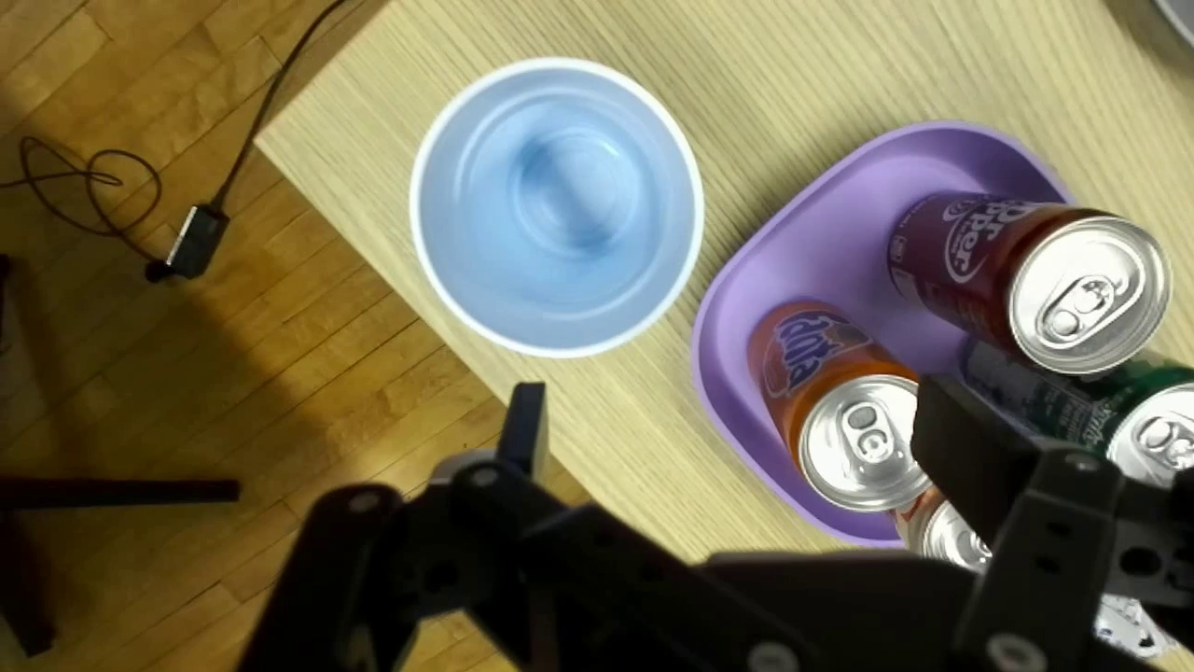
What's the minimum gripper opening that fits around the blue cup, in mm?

92 mm

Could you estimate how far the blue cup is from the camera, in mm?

328 mm

